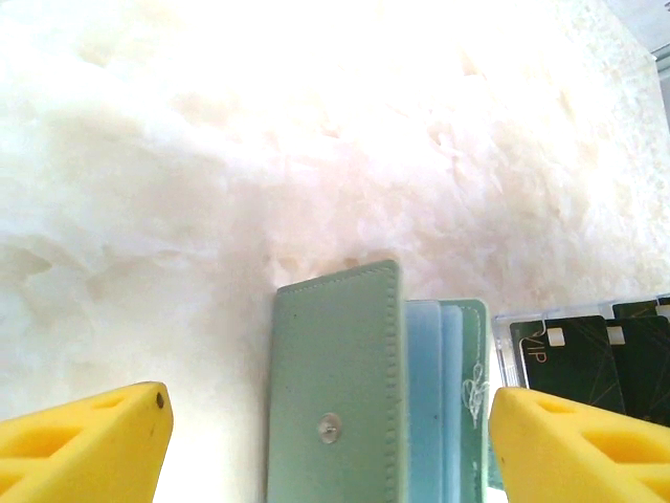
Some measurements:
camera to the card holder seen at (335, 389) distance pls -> ~131 mm
